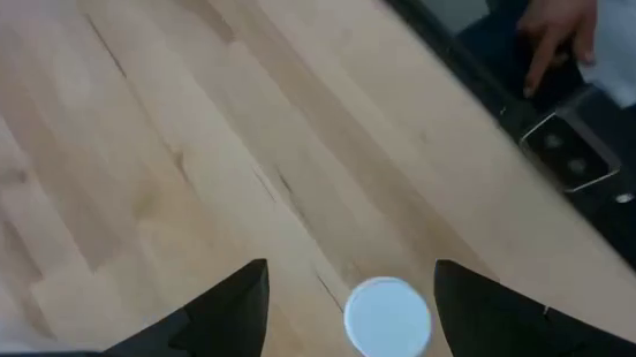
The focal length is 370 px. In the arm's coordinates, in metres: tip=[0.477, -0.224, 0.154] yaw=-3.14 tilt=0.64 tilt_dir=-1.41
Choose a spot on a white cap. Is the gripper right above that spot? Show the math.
White cap: pixel (386, 312)
Spot straight below the gripper: (357, 291)
Error right in the picture ≈ 0.013 m
Error up in the picture ≈ -0.010 m
Picture right, in the arm's axes = (cos(yaw), sin(yaw)) = (cos(-3.14), sin(-3.14)) = (-1.000, -0.002)
Picture up, in the arm's axes = (-sin(yaw), cos(yaw)) = (0.002, -1.000)
Move = error right · picture right + error up · picture up = 0.013 · (-1.000, -0.002) + (-0.010) · (0.002, -1.000) = (-0.013, 0.010) m
Target = tip + move = (0.477, -0.224) + (-0.013, 0.010) = (0.464, -0.214) m
Length of the move = √((-0.013)² + 0.010²) = 0.016 m
Lined up (within 0.02 m)? 0.016 < 0.02, so yes
